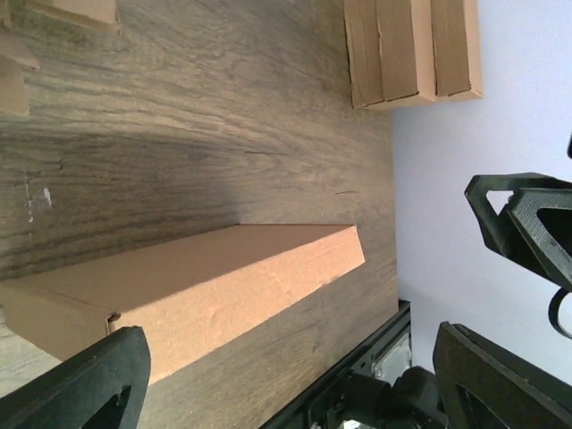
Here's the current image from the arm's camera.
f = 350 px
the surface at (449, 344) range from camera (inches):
3
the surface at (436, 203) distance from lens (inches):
28
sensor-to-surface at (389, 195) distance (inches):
27
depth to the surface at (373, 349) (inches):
24
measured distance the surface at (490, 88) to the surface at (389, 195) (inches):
10
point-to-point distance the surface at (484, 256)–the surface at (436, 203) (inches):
5
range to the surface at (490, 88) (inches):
25
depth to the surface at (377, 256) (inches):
25
